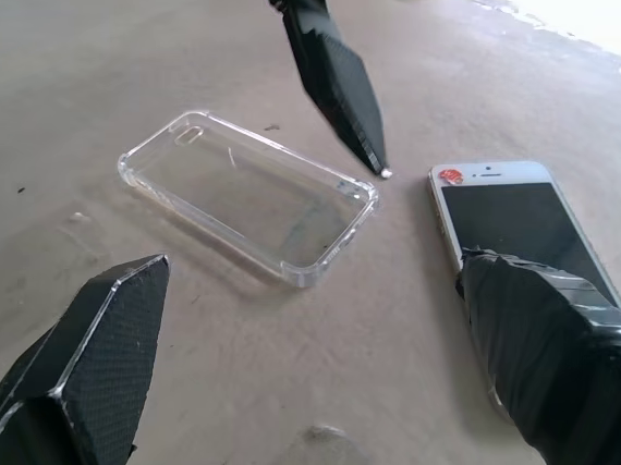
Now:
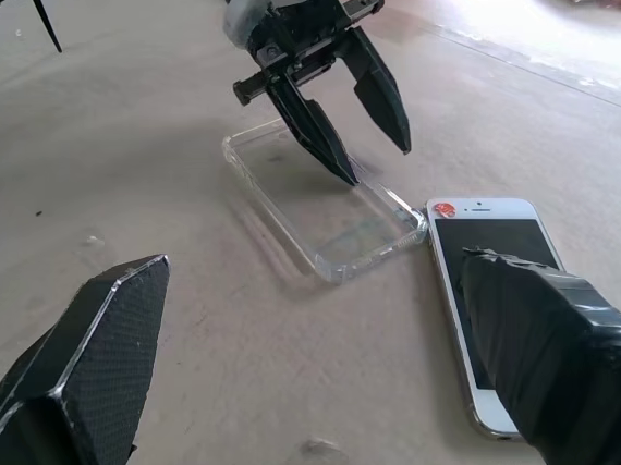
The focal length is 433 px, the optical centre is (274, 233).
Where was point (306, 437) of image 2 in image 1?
[310, 423]
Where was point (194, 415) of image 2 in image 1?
[188, 401]
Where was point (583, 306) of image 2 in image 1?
on the gripper
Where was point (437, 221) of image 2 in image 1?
[444, 189]
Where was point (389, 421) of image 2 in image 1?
[400, 405]
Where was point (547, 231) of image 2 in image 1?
[565, 195]
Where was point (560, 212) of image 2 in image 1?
[581, 176]
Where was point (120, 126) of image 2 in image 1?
[106, 96]
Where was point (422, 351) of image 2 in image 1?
[434, 327]
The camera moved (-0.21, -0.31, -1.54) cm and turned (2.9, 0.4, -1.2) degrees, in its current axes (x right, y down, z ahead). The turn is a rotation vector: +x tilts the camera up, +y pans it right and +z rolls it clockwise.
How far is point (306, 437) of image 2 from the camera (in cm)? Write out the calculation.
In image 1: (310, 423)
Lens distortion: small
Without the rotation = (310, 423) rotated by (-2.9, -0.4, 1.2) degrees = (303, 450)
Shift in y = 450 - 437 = 13 px
Pixels from centre = 450 - 233 = 217 px
Depth = (focal length * move down - pixels from centre * move ahead) / shift = (433 * (-0.31) - 217 * (-1.54)) / 13 = (-134.23 - (-334.18)) / 13 = 199.95 / 13 = 15.4 cm
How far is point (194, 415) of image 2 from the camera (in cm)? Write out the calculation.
In image 1: (188, 401)
Lens distortion: small
Without the rotation = (188, 401) rotated by (-2.9, -0.4, 1.2) degrees = (179, 425)
Shift in x = 179 - 194 = -15 px
Pixels from centre = 179 - 274 = -95 px
Depth = (focal length * move right - pixels from centre * move ahead) / shift = (433 * (-0.21) - (-95) * (-1.54)) / (-15) = (-90.93 - 146.3) / (-15) = -237.23 / (-15) = 15.8 cm
